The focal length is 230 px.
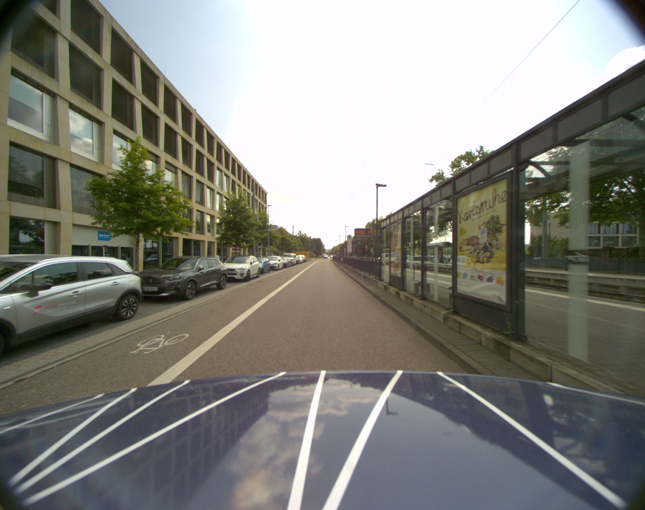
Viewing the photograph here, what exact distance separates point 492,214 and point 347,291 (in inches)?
294

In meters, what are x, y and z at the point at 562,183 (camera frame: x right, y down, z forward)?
(4.20, -1.29, 3.99)

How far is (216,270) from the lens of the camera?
10.1m

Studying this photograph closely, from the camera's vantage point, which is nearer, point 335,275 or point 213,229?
point 335,275

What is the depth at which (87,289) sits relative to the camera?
4698 millimetres

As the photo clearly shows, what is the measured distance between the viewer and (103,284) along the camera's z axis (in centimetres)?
507

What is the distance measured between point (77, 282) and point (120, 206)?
989 cm

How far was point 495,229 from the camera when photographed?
3185mm

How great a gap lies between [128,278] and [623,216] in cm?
3681

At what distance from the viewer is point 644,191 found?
1918 centimetres

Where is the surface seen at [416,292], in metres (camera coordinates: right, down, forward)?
(2.65, 1.00, 6.45)

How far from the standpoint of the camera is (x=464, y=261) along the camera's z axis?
3862 millimetres

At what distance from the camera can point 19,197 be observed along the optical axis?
1170 cm

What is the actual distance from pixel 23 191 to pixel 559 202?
70.6 feet

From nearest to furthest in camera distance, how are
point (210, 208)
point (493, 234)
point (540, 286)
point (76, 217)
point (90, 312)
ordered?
1. point (493, 234)
2. point (90, 312)
3. point (540, 286)
4. point (76, 217)
5. point (210, 208)

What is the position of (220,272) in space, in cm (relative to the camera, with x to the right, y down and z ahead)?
(-481, 67, 1052)

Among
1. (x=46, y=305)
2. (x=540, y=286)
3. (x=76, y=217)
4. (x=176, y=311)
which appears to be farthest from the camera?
(x=76, y=217)

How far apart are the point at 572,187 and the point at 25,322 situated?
298 inches

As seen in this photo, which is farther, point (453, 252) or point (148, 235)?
point (148, 235)

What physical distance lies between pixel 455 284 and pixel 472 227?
1048 millimetres

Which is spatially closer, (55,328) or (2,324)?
(2,324)

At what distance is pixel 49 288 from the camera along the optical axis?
5.24 meters

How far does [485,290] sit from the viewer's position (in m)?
3.36
